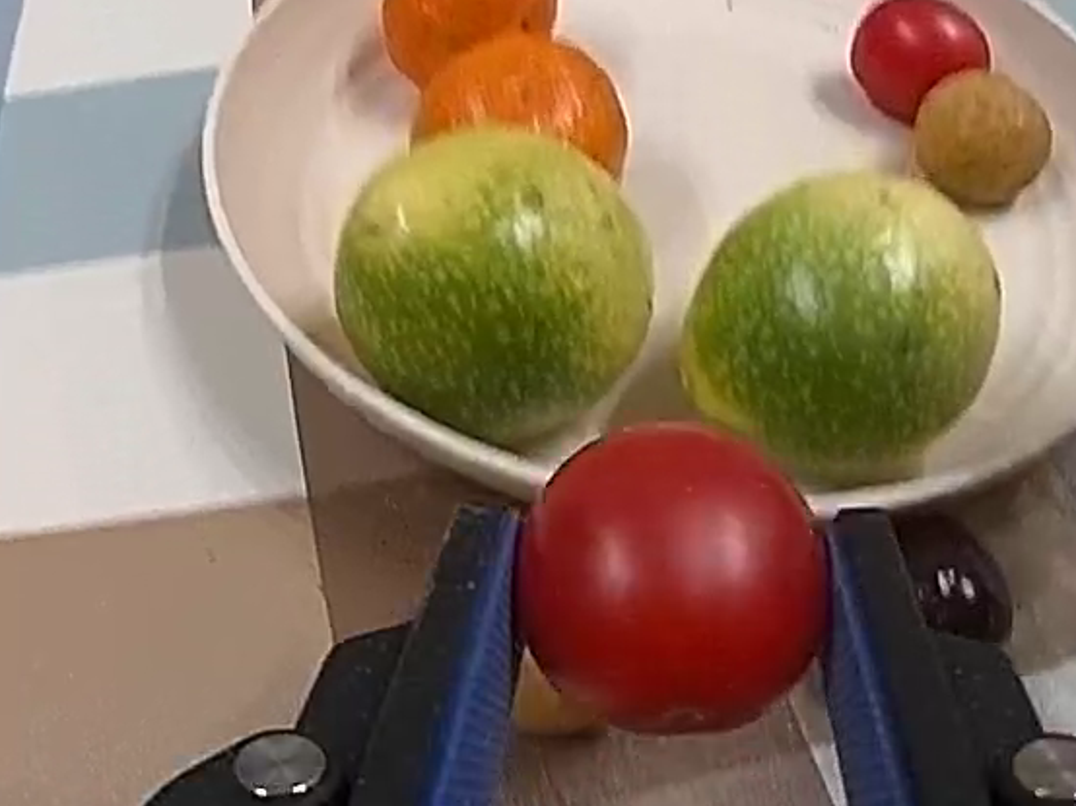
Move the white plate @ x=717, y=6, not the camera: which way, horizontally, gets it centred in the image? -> left
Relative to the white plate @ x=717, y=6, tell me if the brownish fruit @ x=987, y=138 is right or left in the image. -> right
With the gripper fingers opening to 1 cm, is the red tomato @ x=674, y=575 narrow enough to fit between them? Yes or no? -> no
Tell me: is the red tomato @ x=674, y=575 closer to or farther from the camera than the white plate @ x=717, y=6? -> closer
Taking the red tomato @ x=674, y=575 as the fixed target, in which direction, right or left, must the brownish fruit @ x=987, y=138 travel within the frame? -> left
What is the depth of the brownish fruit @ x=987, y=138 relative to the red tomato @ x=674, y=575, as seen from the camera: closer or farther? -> farther
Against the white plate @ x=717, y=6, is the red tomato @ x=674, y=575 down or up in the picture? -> down
